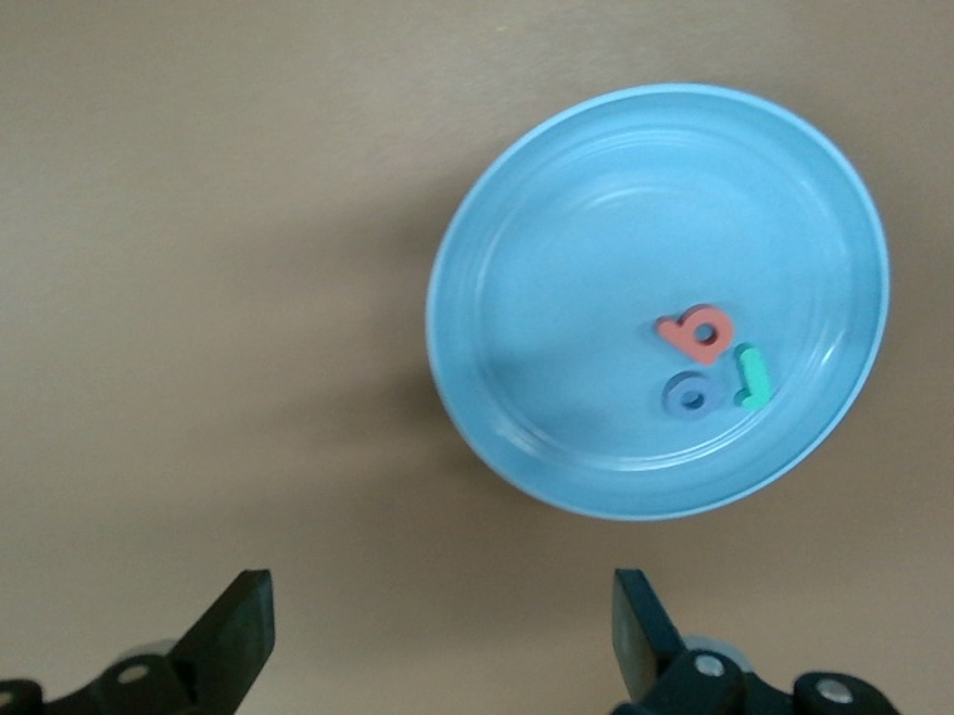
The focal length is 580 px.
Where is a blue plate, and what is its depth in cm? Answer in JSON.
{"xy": [661, 200], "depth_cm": 25.1}
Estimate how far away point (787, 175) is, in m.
0.24
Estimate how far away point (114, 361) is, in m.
0.29
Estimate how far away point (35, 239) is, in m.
0.27
